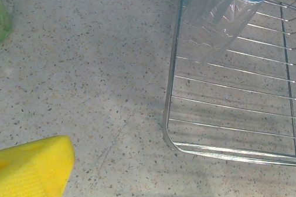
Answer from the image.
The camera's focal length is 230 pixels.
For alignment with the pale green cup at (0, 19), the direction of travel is left.
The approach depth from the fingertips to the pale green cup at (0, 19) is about 18.0 cm.
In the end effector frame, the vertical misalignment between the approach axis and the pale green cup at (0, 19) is 0.3 cm up.
